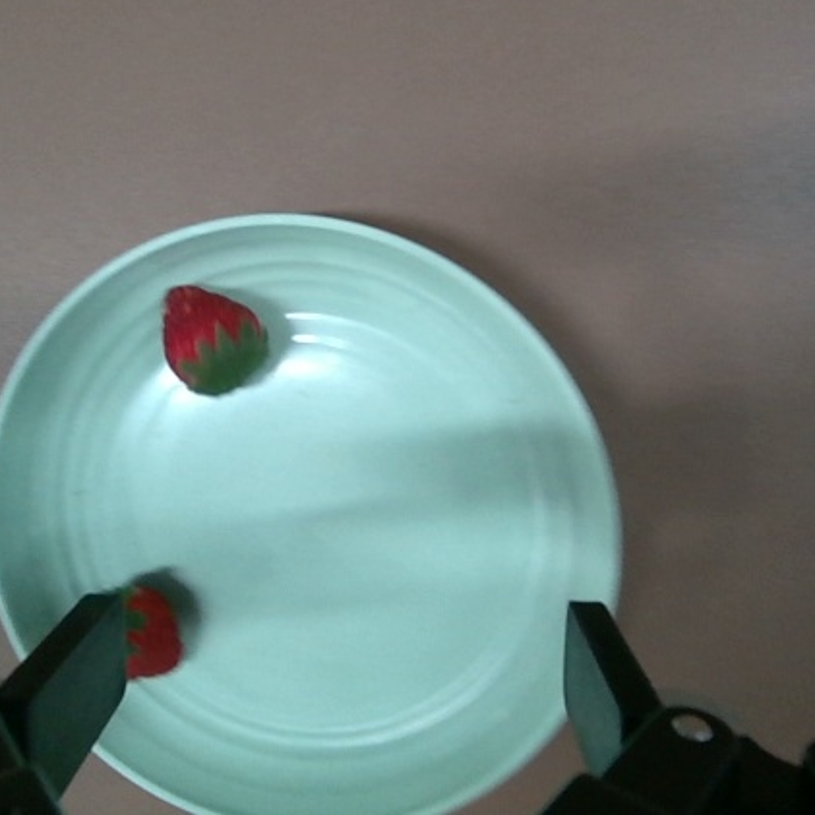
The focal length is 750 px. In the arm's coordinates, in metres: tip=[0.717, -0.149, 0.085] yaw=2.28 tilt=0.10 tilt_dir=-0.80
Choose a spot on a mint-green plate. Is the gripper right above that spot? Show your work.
Mint-green plate: pixel (384, 519)
Where the gripper would land: (388, 525)
Offset right in the picture ≈ -0.001 m
Offset up in the picture ≈ 0.002 m
Picture right, in the arm's axes = (cos(yaw), sin(yaw)) = (cos(2.28), sin(2.28)) = (-0.651, 0.759)
Picture up, in the arm's axes = (-sin(yaw), cos(yaw)) = (-0.759, -0.651)
Move = offset right × picture right + offset up × picture up = -0.001 × (-0.651, 0.759) + 0.002 × (-0.759, -0.651) = (-0.001, -0.002) m
Goal = tip + move = (0.717, -0.149) + (-0.001, -0.002) = (0.716, -0.151) m
Length of the move = √((-0.001)² + (-0.002)²) = 0.002 m
Lined up (within 0.02 m)? 0.002 < 0.02, so yes
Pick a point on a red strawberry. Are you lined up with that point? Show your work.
Red strawberry: pixel (213, 335)
Where the gripper would land: (388, 525)
Offset right in the picture ≈ -0.045 m
Offset up in the picture ≈ 0.065 m
Picture right, in the arm's axes = (cos(yaw), sin(yaw)) = (cos(2.28), sin(2.28)) = (-0.651, 0.759)
Picture up, in the arm's axes = (-sin(yaw), cos(yaw)) = (-0.759, -0.651)
Move = offset right × picture right + offset up × picture up = -0.045 × (-0.651, 0.759) + 0.065 × (-0.759, -0.651) = (-0.020, -0.076) m
Goal = tip + move = (0.717, -0.149) + (-0.020, -0.076) = (0.697, -0.225) m
Length of the move = √((-0.020)² + (-0.076)²) = 0.079 m
Lined up (within 0.02 m)? 0.079 ≥ 0.02, so no
